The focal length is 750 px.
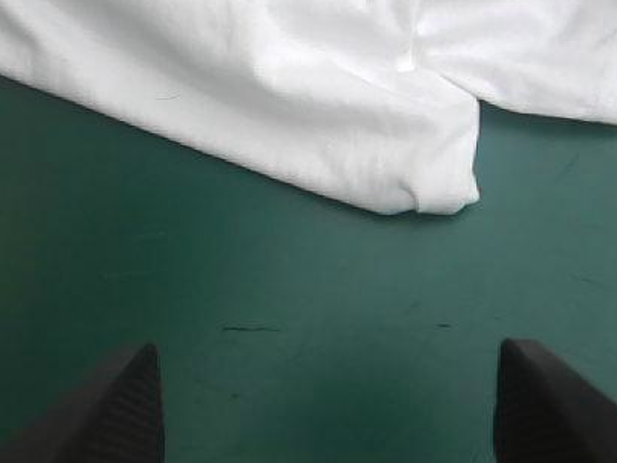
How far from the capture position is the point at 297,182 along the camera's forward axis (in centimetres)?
29.3

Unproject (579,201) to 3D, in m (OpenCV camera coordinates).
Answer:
(0.107, -0.012, 0.295)

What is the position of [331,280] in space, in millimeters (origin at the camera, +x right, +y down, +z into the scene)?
(9, 19, 294)

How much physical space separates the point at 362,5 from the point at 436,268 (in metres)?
0.114

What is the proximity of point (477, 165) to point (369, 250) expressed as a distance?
2.17 inches

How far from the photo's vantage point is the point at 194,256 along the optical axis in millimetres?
299

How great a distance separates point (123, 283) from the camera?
0.298 meters

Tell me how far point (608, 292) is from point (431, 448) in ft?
0.294

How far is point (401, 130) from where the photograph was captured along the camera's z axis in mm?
290

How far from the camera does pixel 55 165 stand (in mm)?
309

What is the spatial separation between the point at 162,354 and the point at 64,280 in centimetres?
5.0

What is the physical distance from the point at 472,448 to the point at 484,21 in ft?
0.558

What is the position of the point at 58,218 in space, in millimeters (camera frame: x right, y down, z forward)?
(-102, -5, 305)

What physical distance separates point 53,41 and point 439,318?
7.50 inches

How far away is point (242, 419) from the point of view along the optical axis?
0.287 m

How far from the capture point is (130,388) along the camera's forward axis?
0.346 feet

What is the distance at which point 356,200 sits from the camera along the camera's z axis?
0.941 feet

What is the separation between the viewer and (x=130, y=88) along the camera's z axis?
29.8 cm
